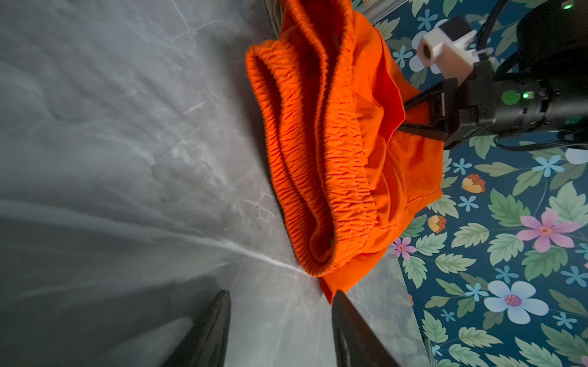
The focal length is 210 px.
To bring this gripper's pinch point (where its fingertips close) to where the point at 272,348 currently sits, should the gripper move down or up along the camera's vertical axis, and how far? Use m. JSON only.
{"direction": "down", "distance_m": 0.035}

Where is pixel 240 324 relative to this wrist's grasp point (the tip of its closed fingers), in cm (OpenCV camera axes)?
(-2.0, 1.5, 0.9)

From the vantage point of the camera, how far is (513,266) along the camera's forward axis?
415 millimetres

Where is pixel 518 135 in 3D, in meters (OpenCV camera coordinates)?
(0.263, -0.053, 0.228)

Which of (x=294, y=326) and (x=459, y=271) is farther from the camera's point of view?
(x=459, y=271)

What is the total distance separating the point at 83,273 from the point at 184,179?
0.047 metres

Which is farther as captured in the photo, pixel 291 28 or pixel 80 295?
pixel 291 28

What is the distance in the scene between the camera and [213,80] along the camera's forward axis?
0.128 metres

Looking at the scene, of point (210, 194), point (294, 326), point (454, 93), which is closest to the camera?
point (210, 194)

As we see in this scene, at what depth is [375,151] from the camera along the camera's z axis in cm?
15.0

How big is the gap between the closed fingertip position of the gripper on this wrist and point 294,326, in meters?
0.054

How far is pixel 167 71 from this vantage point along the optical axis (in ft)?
0.342

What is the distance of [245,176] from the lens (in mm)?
131

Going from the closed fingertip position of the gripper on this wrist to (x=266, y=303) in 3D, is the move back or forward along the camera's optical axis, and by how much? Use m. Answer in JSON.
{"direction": "forward", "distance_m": 0.026}

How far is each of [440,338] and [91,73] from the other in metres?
0.752

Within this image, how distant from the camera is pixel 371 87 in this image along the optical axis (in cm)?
16.7

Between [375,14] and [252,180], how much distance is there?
1.657 ft

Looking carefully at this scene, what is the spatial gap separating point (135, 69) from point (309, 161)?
9.7 cm

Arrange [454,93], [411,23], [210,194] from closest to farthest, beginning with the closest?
[210,194] → [454,93] → [411,23]

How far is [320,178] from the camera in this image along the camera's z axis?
0.120 m

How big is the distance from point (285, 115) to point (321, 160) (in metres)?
0.032

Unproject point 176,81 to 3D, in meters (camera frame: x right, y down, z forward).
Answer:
(-0.055, -0.051, 0.107)

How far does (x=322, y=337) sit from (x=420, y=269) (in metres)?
0.476

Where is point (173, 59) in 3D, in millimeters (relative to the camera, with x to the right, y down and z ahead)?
(-58, -63, 109)

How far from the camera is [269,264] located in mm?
130

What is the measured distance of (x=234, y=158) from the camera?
0.127 metres

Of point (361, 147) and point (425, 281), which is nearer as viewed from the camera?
point (361, 147)
